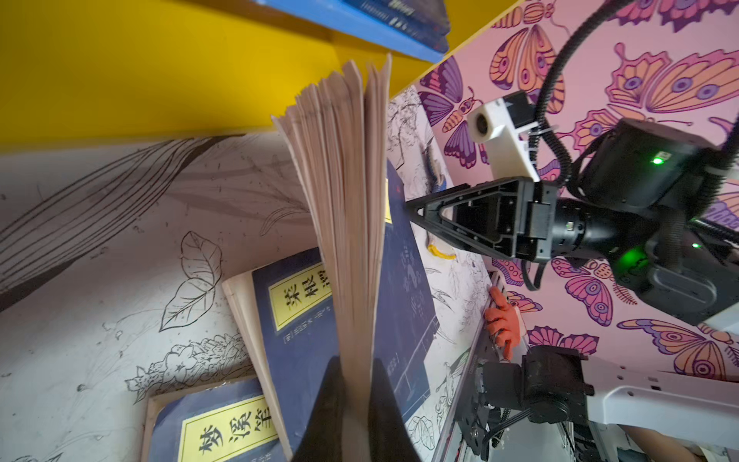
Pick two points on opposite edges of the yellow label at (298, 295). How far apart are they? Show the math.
Actual span ≈ 3.0 cm
Edge pixels: (289, 276), (306, 310)
Apparent span = √((306 − 289)² + (310 − 276)²) = 38 px
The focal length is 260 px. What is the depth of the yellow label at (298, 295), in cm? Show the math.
Distance = focal length × actual span / apparent span = 260 × 3.0 / 38 = 20.5 cm
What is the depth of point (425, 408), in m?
0.341
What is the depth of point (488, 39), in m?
0.544
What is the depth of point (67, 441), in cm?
13.3
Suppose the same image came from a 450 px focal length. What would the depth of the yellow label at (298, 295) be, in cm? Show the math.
Distance = focal length × actual span / apparent span = 450 × 3.0 / 38 = 35.5 cm
